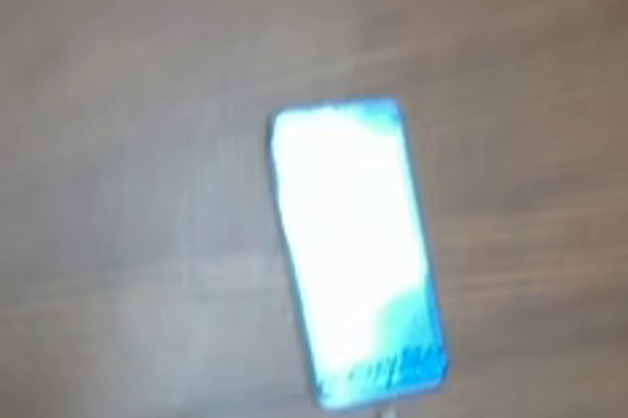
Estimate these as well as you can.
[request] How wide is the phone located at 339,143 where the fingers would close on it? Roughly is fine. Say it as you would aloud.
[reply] Three inches.
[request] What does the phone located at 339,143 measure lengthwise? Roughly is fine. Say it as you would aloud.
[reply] Six inches.
